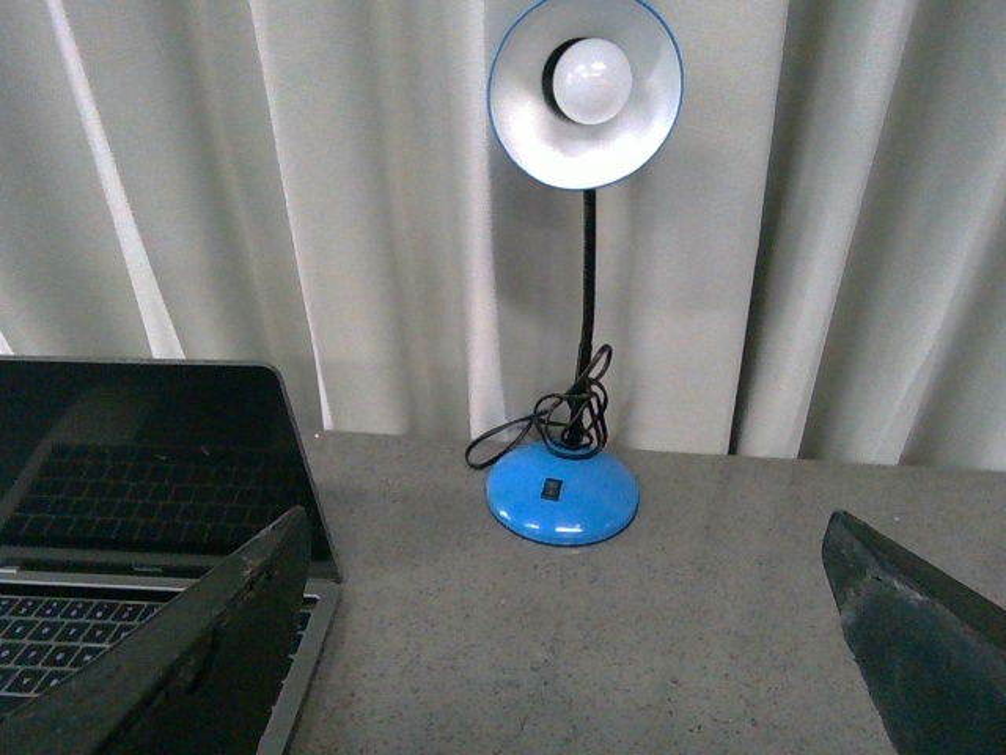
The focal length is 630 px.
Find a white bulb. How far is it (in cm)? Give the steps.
Location: (591, 82)
Edge pixels: (554, 81), (631, 81)
Apparent size = 631 - 554 = 77 px
Physical size ≈ 4.6 cm
Distance from the camera = focal length · physical size / apparent size = 630 · 4.6 / 77 = 37.6 cm
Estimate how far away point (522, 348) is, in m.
0.606
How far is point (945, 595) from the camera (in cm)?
7.8
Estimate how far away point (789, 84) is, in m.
0.488
